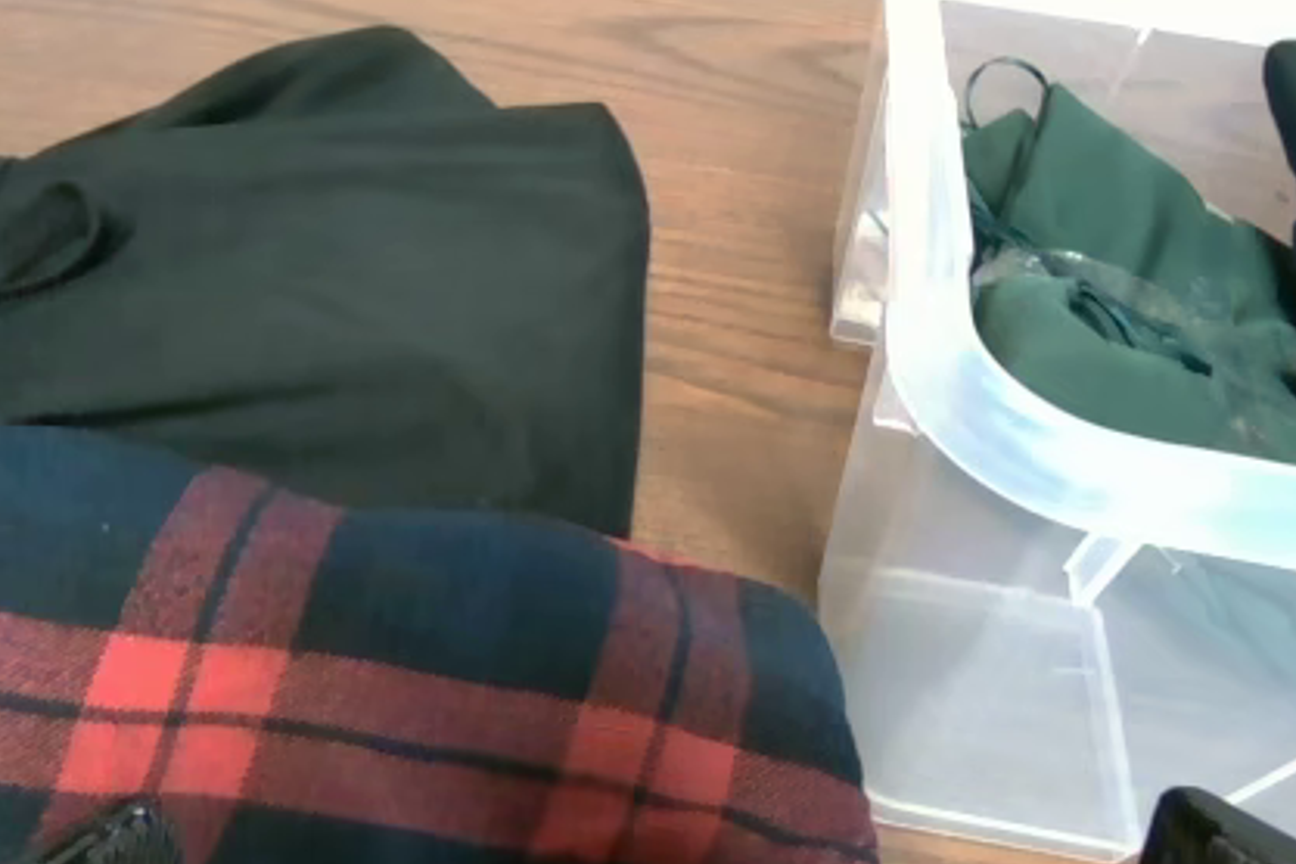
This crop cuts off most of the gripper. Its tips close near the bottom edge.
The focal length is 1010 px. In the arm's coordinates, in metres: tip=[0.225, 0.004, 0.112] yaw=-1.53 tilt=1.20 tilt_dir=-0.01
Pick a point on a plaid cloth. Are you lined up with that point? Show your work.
Plaid cloth: at (480, 725)
Where the gripper would land if lowered vertically: below the picture
Offset right in the picture ~ -0.018 m
Offset up in the picture ~ 0.046 m
Picture right, in the arm's axes = (cos(yaw), sin(yaw)) = (cos(-1.53), sin(-1.53)) = (0.041, -0.999)
Picture up, in the arm's axes = (-sin(yaw), cos(yaw)) = (0.999, 0.041)
Move = offset right * picture right + offset up * picture up = -0.018 * (0.041, -0.999) + 0.046 * (0.999, 0.041) = (0.045, 0.020) m
Goal = tip + move = (0.225, 0.004) + (0.045, 0.020) = (0.270, 0.024) m
Distance to move = sqrt(0.045**2 + 0.020**2) = 0.049 m
Lined up (within 0.02 m)? 0.049 >= 0.02, so no
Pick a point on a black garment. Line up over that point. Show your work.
Black garment: at (299, 281)
Where the gripper would land if lowered vertically: below the picture
Offset right in the picture ~ -0.076 m
Offset up in the picture ~ 0.167 m
Picture right, in the arm's axes = (cos(yaw), sin(yaw)) = (cos(-1.53), sin(-1.53)) = (0.041, -0.999)
Picture up, in the arm's axes = (-sin(yaw), cos(yaw)) = (0.999, 0.041)
Move = offset right * picture right + offset up * picture up = -0.076 * (0.041, -0.999) + 0.167 * (0.999, 0.041) = (0.164, 0.083) m
Goal = tip + move = (0.225, 0.004) + (0.164, 0.083) = (0.389, 0.087) m
Distance to move = sqrt(0.164**2 + 0.083**2) = 0.184 m
Lined up before the move (within 0.02 m)? 0.184 >= 0.02, so no
